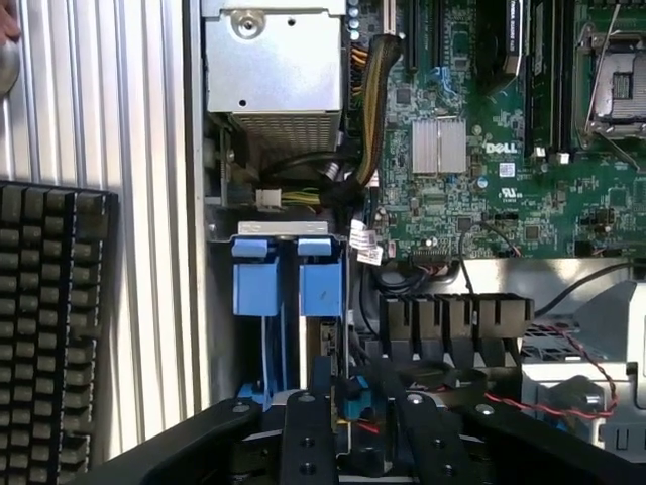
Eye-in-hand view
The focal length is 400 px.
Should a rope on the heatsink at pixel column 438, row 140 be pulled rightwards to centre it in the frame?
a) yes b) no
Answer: b
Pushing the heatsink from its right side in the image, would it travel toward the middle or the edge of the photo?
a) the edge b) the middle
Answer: b
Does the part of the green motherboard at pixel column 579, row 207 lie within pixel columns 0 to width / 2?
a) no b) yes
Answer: a
